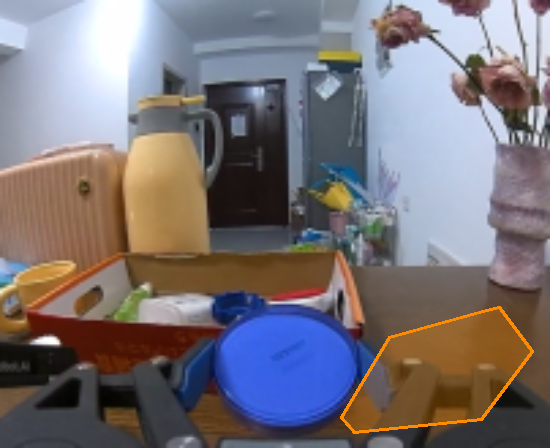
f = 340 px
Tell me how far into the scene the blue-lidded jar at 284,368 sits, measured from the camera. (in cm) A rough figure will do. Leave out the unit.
12
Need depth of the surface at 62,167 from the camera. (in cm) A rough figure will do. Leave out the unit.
49
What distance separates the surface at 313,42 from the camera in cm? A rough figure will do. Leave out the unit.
413
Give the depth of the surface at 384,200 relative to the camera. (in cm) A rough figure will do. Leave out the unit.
228
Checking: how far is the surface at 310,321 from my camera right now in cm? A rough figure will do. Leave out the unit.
14
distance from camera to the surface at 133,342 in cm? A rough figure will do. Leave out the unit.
26
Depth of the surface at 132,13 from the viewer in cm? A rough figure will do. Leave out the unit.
244
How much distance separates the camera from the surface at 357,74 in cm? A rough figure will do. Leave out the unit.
284
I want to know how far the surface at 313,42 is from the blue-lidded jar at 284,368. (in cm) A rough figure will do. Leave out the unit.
475
